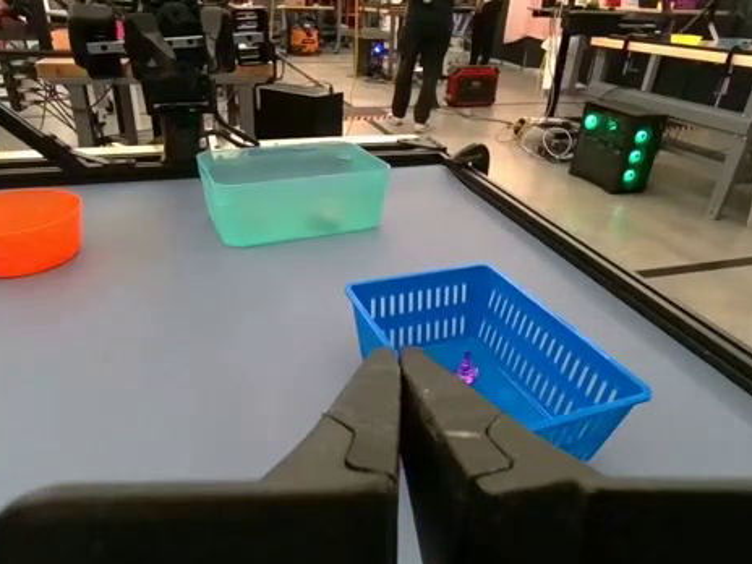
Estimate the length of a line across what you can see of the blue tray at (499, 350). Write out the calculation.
Actual size ≈ 16.7 cm
Edges: (363, 282), (630, 407)
Apparent size = √((630 − 363)² + (407 − 282)²) = 295 px
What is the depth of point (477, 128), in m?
3.613
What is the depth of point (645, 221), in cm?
240.8
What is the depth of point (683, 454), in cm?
28.5
